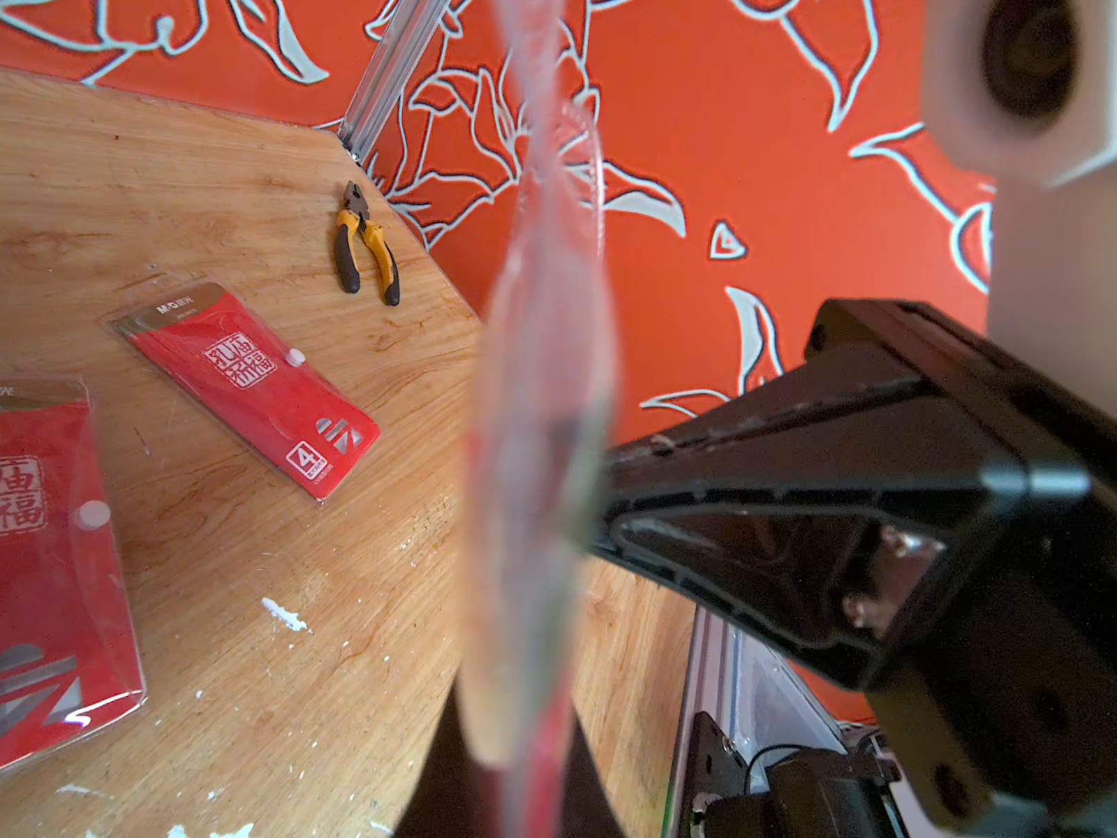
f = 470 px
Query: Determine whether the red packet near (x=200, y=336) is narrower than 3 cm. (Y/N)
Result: N
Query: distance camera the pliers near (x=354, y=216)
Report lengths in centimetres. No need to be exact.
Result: 49 cm
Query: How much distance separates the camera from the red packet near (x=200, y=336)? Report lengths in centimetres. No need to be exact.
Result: 32 cm
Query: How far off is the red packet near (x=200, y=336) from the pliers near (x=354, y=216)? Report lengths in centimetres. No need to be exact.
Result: 23 cm
